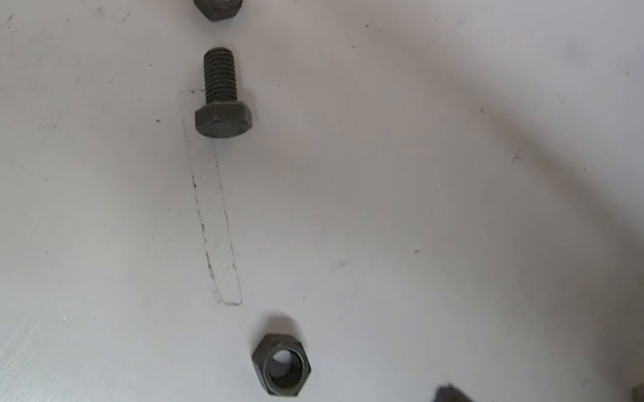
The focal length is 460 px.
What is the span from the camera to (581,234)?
281 millimetres

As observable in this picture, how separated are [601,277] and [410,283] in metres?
0.109

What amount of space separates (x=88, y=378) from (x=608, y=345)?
254 millimetres

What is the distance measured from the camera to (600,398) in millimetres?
282

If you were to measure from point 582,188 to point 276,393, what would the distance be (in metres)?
0.190

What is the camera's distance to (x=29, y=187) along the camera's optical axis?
0.164 metres

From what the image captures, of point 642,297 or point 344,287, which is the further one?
point 642,297

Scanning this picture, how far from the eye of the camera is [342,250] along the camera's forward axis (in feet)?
0.731

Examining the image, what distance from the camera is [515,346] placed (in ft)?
0.857

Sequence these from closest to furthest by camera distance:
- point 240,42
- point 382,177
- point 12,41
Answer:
point 12,41 → point 240,42 → point 382,177

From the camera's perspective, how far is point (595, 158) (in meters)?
0.287

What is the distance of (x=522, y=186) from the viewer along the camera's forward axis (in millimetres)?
267

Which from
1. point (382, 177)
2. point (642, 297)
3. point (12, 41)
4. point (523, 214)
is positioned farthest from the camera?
point (642, 297)

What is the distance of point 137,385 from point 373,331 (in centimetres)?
10.7

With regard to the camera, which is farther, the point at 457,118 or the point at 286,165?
the point at 457,118

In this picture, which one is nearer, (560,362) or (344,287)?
(344,287)

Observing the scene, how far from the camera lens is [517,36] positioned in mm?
269

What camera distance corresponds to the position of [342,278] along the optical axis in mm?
223

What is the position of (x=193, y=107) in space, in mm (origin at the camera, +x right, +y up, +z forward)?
(-56, 38, 193)

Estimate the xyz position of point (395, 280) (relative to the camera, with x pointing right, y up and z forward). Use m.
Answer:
(0.030, -0.033, 0.234)

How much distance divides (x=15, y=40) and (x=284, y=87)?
118 mm

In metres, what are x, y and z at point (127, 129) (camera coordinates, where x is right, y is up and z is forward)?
(-0.082, 0.028, 0.181)

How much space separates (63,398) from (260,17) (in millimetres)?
173
